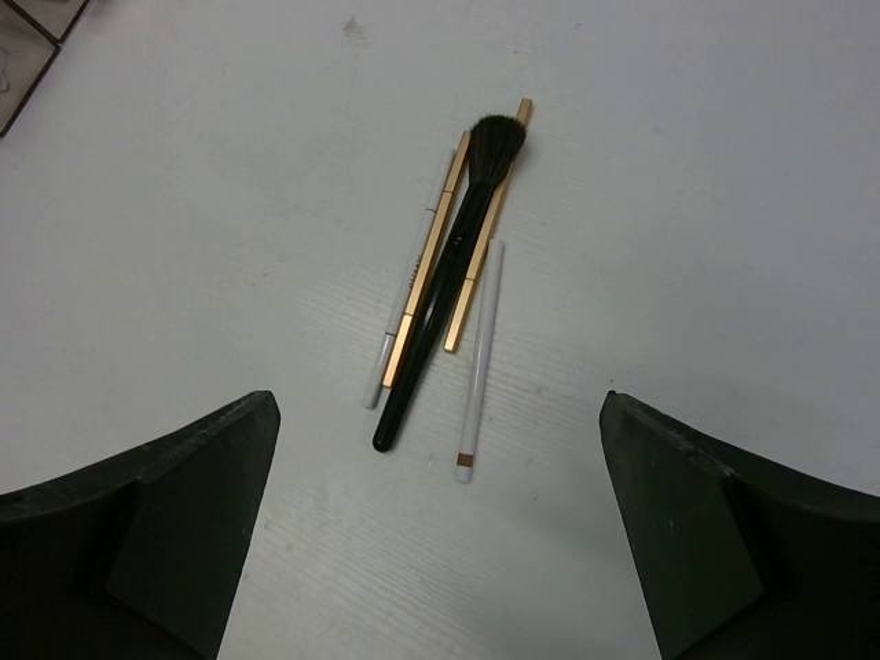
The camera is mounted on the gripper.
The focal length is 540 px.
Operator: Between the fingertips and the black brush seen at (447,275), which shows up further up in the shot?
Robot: The black brush seen at (447,275).
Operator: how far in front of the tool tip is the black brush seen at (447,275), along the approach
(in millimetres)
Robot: 125
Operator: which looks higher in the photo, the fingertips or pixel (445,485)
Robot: The fingertips.
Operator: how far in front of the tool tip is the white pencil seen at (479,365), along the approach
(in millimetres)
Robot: 85
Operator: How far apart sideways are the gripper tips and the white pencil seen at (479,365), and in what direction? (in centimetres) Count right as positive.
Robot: 2.2
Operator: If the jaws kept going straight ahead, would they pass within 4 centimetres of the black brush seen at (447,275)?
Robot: No.
